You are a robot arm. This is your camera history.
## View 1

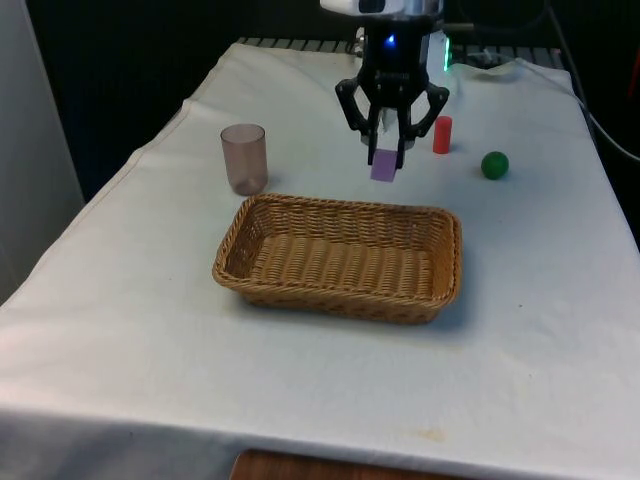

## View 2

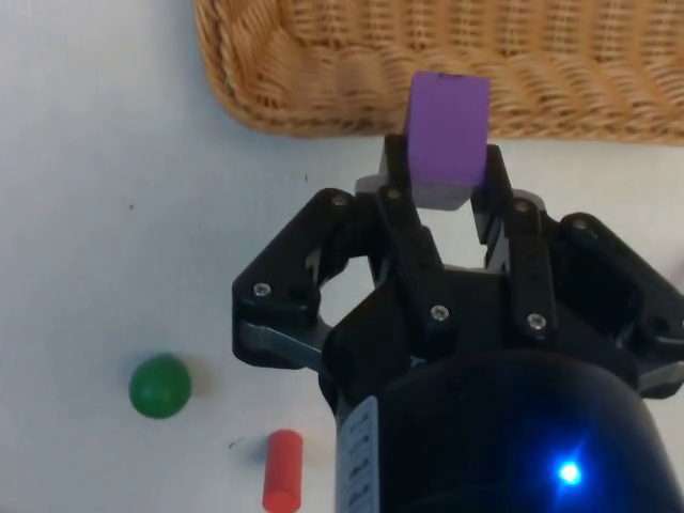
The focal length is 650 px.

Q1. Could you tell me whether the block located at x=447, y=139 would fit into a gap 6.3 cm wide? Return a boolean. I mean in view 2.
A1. true

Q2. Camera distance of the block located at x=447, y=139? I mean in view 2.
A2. The distance between the camera and the block located at x=447, y=139 comes out to 20.9 cm.

